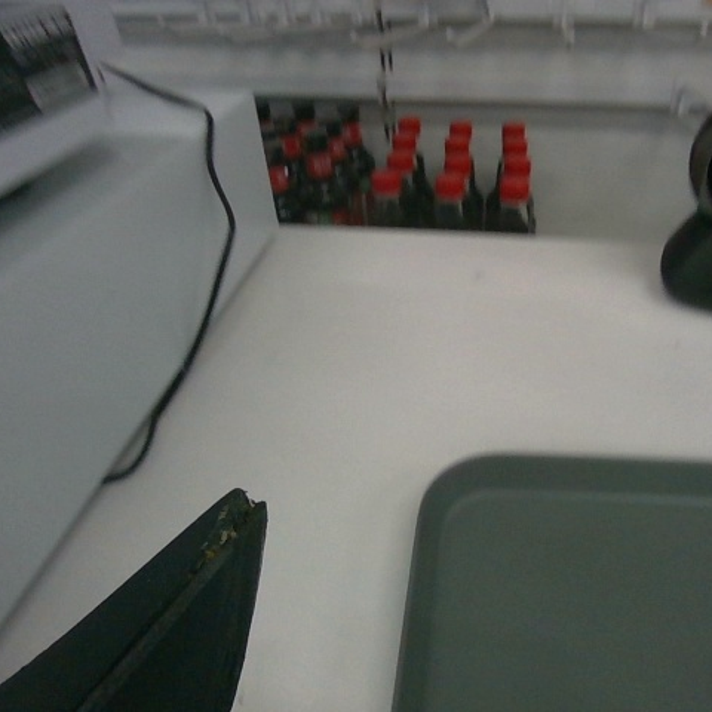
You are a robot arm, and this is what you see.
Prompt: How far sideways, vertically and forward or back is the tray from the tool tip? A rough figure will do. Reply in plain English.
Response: The arm brings its fingertips to the tray by translating the gripper 0.05m to the right, 0.12m down and 0.08m forward.

